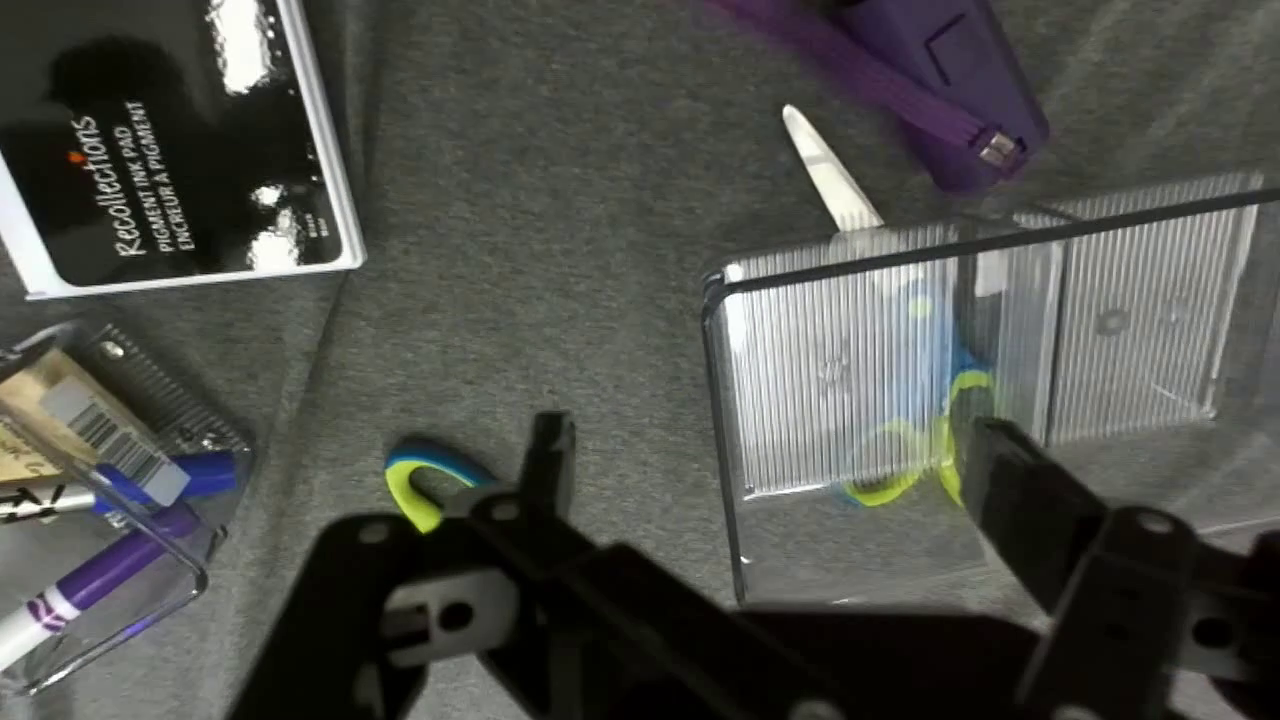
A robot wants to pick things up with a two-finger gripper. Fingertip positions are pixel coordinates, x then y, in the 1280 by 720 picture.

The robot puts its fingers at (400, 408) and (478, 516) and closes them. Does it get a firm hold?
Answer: Yes

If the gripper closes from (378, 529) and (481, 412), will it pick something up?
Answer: Yes

